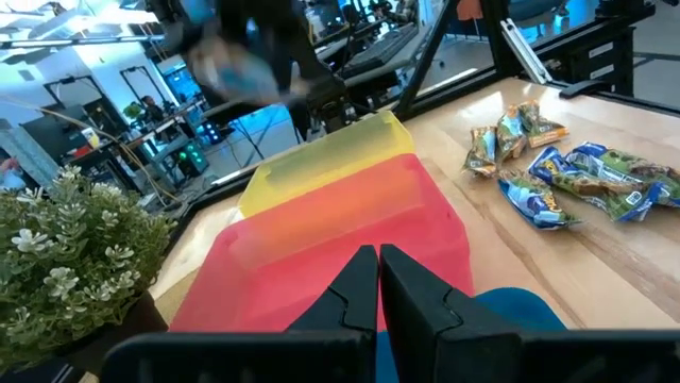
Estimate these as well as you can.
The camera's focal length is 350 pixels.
depth to point column 71, row 215 - 27.6 centimetres
camera range to point column 89, row 256 - 29.0 centimetres
point column 405, row 168 camera range - 39.6 centimetres
